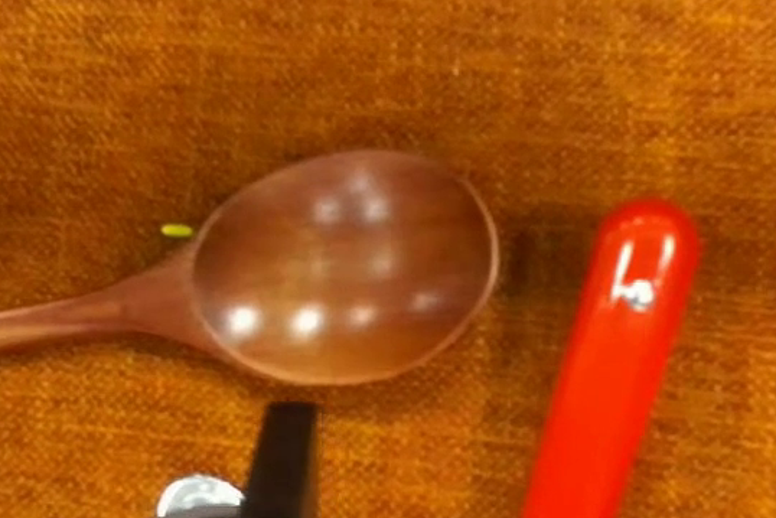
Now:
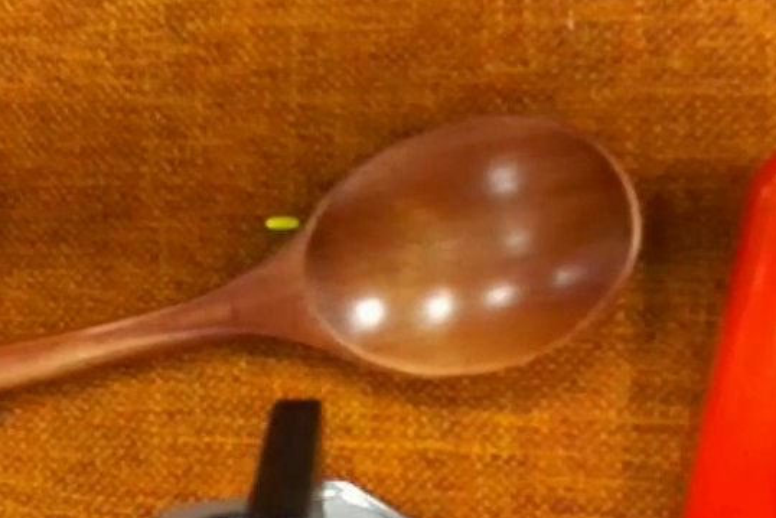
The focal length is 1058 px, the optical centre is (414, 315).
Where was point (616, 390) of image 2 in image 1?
[471, 409]
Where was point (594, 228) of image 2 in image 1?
[456, 260]
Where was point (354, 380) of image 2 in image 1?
[232, 382]
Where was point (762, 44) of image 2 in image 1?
[624, 105]
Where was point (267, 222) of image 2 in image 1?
[163, 228]
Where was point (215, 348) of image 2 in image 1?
[104, 342]
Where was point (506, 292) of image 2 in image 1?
[371, 311]
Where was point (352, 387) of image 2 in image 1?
[230, 389]
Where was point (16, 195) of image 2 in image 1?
out of view
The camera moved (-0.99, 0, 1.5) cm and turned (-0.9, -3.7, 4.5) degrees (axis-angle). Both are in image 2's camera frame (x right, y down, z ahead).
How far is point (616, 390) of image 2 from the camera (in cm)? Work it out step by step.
Same point in image 1: (471, 409)
Lens distortion: small
Without the rotation = (471, 409) rotated by (0.9, 3.7, -4.5) degrees = (546, 385)
Disparity in x = 546 - 616 = -70 px
Pixels from centre = 546 - 414 = 132 px
Depth = (focal length * move right - pixels from centre * move ahead) / disparity = (1058 * (-0.99) - 132 * 1.5) / (-70) = (-1047.42 - 198) / (-70) = -1245.42 / (-70) = 17.8 cm
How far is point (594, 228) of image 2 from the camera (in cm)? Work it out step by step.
Same point in image 1: (456, 260)
Lens distortion: small
Without the rotation = (456, 260) rotated by (0.9, 3.7, -4.5) degrees = (520, 237)
Disparity in x = 520 - 594 = -74 px
Pixels from centre = 520 - 414 = 106 px
Depth = (focal length * move right - pixels from centre * move ahead) / disparity = (1058 * (-0.99) - 106 * 1.5) / (-74) = (-1047.42 - 159) / (-74) = -1206.42 / (-74) = 16.3 cm
